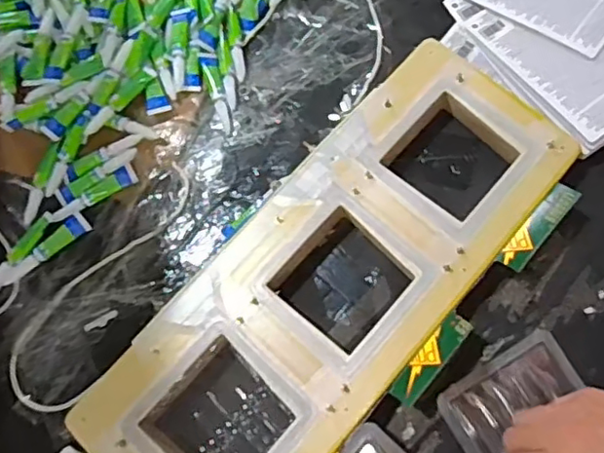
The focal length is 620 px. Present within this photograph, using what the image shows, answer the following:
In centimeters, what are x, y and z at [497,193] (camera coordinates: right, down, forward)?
(16.2, -2.8, 48.8)

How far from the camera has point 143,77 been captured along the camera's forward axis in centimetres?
57.9

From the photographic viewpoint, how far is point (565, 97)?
0.50 meters

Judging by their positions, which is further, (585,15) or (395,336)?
(585,15)

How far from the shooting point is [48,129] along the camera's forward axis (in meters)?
0.58

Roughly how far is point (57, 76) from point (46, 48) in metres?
0.04

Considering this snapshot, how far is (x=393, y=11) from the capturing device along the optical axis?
0.58 m

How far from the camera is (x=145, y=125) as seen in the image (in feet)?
1.89

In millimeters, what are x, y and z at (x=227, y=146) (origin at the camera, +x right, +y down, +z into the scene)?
(-64, -75, 575)

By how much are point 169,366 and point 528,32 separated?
417 millimetres

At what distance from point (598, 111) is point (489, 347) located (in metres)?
0.22

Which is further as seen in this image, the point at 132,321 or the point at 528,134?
the point at 132,321

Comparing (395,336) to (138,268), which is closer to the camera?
(395,336)

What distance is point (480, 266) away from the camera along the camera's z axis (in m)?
0.47

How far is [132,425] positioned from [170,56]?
31.8 cm

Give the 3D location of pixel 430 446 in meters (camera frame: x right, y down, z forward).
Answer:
(0.102, 0.168, 0.486)

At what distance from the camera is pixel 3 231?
1.915ft

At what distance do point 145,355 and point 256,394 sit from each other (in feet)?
0.29

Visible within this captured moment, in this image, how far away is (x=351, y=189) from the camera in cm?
50.7

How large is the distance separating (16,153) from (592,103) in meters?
0.52

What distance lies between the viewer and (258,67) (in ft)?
1.93
